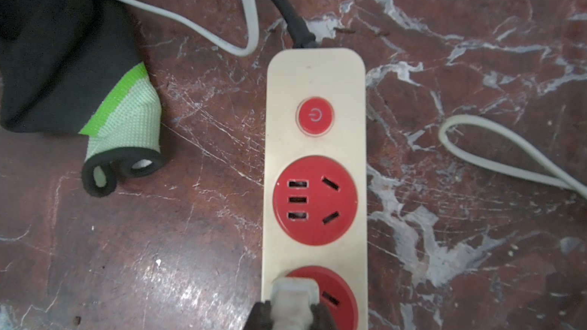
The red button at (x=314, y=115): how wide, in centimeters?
1.7 cm
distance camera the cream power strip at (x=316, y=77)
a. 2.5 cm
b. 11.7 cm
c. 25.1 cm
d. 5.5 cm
b
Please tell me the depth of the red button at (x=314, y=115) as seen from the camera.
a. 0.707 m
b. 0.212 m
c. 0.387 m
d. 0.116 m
d
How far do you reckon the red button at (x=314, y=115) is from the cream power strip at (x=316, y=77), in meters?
0.017 m
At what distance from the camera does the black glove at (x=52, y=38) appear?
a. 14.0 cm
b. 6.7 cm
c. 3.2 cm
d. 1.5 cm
a
